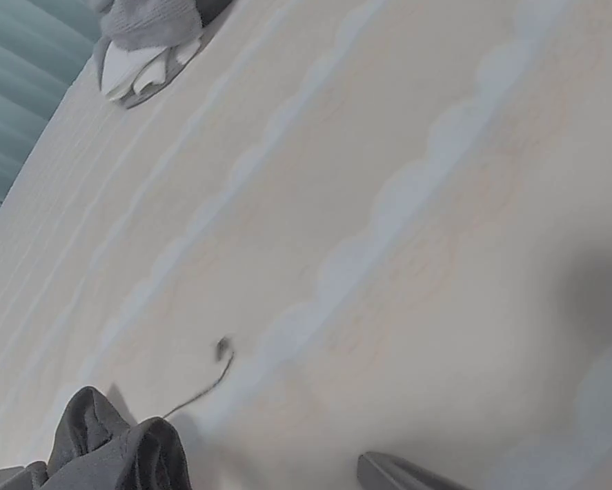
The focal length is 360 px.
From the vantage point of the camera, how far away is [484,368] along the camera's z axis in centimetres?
8.1

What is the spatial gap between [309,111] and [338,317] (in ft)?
0.30

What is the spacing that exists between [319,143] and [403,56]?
0.05m

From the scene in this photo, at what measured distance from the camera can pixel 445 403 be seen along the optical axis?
82 mm

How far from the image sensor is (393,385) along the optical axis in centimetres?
9.0

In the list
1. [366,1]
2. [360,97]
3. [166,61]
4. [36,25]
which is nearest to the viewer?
[360,97]

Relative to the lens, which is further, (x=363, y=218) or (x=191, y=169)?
(x=191, y=169)

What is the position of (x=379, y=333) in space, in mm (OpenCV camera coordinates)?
(21, 23, 98)

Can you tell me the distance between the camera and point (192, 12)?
249 millimetres

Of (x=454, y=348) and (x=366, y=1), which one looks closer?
(x=454, y=348)

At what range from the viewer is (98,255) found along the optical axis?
0.717 feet

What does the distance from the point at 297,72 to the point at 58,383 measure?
0.23m

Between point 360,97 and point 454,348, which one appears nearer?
point 454,348

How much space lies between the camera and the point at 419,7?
145 millimetres

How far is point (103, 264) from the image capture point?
0.21 metres

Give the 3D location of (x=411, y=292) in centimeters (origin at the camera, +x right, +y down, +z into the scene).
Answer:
(2.9, 1.2, 9.9)

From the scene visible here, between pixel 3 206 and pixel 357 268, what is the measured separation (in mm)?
1257

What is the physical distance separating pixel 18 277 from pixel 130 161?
0.27m

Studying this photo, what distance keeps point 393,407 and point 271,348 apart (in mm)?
43

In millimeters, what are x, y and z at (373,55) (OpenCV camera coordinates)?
(32, -78, 148)

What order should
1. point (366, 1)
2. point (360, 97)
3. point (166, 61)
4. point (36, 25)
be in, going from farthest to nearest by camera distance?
point (36, 25)
point (166, 61)
point (366, 1)
point (360, 97)

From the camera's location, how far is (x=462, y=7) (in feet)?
0.43

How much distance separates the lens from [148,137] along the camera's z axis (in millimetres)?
253
